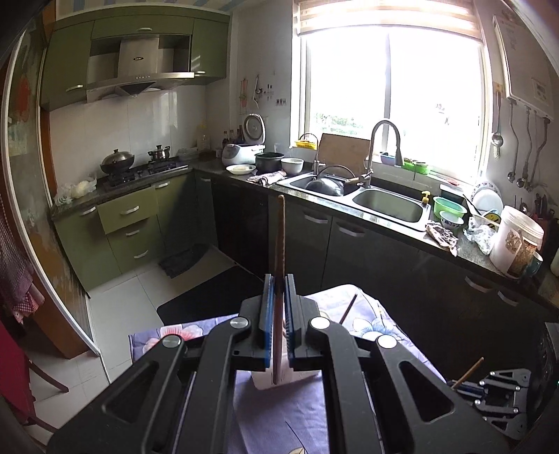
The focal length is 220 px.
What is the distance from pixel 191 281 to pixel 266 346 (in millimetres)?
1752

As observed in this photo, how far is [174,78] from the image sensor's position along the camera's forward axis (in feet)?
4.316

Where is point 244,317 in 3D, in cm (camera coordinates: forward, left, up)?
(8.3, 1.4, -3.7)

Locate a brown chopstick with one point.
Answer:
(278, 251)

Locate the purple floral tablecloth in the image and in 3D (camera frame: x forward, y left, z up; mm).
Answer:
(280,412), at (292, -4, -343)

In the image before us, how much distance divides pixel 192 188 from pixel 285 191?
1017 millimetres

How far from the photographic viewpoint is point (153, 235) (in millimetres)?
1607

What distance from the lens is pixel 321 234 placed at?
3.349ft

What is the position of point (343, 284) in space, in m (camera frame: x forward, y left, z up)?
(1.032, -0.337, -0.280)

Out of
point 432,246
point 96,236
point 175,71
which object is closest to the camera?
point 432,246

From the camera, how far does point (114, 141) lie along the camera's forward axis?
4.770 feet

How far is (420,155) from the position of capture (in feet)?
3.646

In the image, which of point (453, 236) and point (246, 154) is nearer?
point (453, 236)

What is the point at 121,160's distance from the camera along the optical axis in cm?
132.2

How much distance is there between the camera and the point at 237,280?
1.651 m

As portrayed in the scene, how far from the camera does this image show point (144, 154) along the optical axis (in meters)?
1.750

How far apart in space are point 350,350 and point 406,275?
0.886m

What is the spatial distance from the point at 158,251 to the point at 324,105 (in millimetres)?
1868
